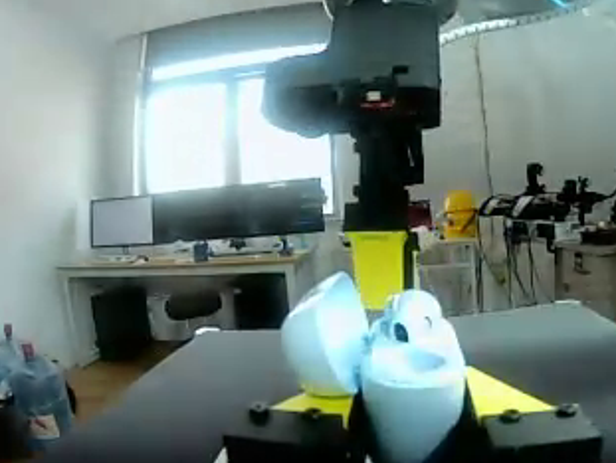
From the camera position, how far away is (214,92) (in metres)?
3.019

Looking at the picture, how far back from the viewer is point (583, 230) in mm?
1524

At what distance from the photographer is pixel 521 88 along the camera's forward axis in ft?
8.197

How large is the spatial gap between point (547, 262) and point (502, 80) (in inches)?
52.70

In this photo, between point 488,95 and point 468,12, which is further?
point 488,95

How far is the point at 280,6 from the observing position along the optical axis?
2802 mm

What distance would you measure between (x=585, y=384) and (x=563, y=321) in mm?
244

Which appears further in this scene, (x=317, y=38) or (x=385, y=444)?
(x=317, y=38)

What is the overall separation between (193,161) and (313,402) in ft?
10.296

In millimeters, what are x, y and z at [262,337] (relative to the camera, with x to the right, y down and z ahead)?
(-83, 180, 701)

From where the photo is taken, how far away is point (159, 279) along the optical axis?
2.842 meters

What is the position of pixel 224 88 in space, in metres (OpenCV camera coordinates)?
(-0.669, -1.061, 3.001)

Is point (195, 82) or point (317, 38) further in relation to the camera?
point (195, 82)

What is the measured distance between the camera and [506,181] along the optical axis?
8.387ft

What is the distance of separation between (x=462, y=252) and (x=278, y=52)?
1900 millimetres

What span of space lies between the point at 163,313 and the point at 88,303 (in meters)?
0.586

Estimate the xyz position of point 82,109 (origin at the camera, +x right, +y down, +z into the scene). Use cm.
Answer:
(-175.4, -85.8, 272.2)

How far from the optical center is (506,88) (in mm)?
2527

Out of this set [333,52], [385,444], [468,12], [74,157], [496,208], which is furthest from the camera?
[74,157]

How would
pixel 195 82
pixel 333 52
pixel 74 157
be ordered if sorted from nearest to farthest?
pixel 333 52, pixel 74 157, pixel 195 82

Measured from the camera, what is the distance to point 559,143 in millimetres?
2446

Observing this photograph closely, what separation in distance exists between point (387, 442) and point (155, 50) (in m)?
3.528

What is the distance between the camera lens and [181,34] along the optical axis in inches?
116.70
